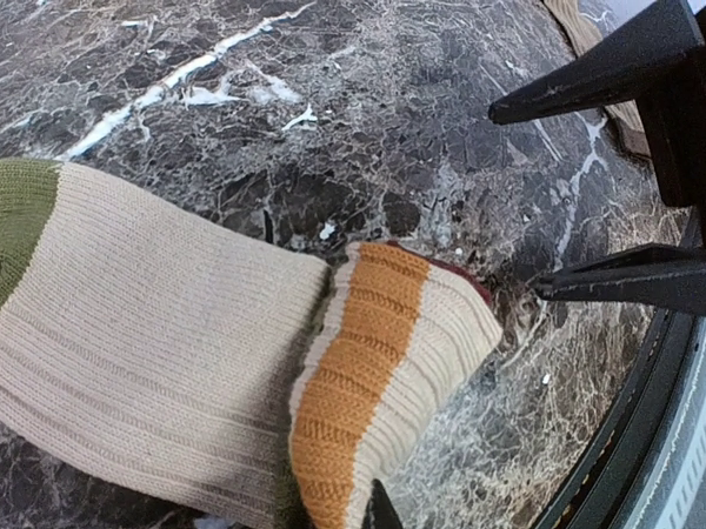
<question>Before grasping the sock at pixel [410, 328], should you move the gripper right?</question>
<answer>yes</answer>
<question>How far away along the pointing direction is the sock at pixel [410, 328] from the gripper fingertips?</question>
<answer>1.8 centimeters</answer>
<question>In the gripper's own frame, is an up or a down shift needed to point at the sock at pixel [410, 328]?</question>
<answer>up</answer>
